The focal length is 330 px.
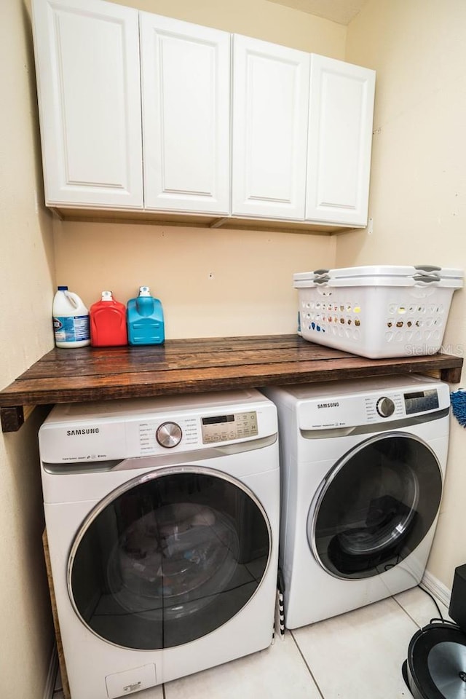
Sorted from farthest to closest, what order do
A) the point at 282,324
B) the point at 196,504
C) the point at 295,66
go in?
the point at 282,324 → the point at 295,66 → the point at 196,504

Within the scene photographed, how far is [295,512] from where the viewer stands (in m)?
1.14

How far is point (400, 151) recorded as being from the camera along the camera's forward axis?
152 centimetres

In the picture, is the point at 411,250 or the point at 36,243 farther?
the point at 411,250

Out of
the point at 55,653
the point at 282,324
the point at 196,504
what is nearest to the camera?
the point at 196,504

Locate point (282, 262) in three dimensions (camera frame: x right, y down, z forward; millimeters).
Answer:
(276, -489, 1883)

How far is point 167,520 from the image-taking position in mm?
955

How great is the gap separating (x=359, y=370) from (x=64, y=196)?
1.24 m

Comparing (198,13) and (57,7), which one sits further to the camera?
(198,13)

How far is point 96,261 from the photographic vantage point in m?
1.58

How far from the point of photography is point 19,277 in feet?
3.34

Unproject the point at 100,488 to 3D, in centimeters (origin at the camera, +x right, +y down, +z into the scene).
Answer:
(-35, 37, 89)

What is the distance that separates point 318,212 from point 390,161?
42 cm

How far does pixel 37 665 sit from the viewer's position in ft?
3.29

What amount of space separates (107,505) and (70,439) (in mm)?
202

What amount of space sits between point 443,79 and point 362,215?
55cm

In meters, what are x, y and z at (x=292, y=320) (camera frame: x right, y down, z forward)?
(0.35, -0.17, 1.95)

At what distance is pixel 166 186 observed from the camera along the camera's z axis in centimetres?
133

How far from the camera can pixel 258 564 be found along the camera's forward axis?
108 centimetres

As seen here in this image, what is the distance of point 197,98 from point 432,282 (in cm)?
115

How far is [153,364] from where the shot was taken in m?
1.21

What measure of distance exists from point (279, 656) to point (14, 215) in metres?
1.72

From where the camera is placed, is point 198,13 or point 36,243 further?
point 198,13
